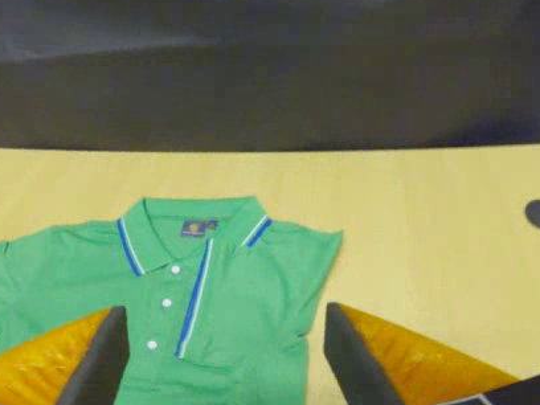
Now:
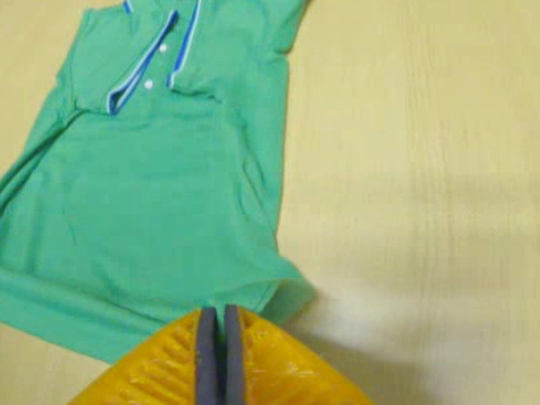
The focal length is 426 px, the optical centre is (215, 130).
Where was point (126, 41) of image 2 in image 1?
[122, 278]
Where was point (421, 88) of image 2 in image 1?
hidden
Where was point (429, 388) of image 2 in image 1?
out of view
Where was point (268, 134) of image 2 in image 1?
out of view
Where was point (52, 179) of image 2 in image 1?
out of view
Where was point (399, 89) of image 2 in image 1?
hidden
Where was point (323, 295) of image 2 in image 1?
out of view
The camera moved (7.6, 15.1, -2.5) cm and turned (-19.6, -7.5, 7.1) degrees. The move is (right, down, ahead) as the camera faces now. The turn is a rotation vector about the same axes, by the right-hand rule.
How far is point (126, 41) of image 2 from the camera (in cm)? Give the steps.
Same point in image 1: (122, 278)
Lens distortion: too large to triangulate
Depth by eye: about 48.1 cm
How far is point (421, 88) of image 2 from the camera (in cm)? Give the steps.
Same point in image 1: hidden, so can't triangulate
Depth by eye: about 31.4 cm
